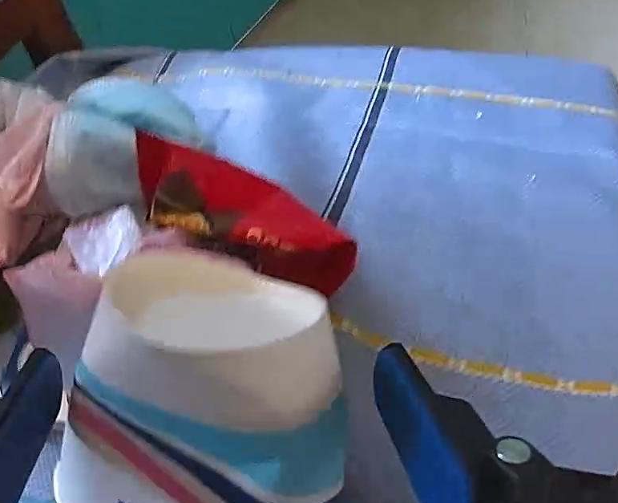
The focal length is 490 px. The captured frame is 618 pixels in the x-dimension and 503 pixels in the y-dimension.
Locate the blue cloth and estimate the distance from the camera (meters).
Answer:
(494,218), 0.203 meters

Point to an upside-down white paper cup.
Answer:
(213, 427)

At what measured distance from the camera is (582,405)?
146mm

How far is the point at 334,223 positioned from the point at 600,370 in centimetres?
12.8

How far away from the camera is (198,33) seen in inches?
37.64

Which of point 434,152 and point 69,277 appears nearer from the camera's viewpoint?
point 69,277

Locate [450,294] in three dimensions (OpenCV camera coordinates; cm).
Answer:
(5.5, 1.6, 18.4)

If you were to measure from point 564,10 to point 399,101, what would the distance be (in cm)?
128.5

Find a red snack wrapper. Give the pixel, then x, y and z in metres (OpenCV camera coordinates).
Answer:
(253,218), at (-0.017, -0.010, 0.149)

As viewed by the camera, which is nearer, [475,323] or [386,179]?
[475,323]

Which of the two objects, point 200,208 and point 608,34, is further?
point 608,34

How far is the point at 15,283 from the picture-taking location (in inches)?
5.61

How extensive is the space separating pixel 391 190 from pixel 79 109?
0.469 ft

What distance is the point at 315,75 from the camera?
0.954ft

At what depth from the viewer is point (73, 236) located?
155 millimetres

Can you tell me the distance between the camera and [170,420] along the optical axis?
0.093 metres

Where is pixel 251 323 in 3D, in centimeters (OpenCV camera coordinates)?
(-1.1, 1.4, 9.8)

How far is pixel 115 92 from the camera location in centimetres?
19.1

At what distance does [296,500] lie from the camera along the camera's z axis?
101 mm

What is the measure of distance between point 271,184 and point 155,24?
2.695 feet
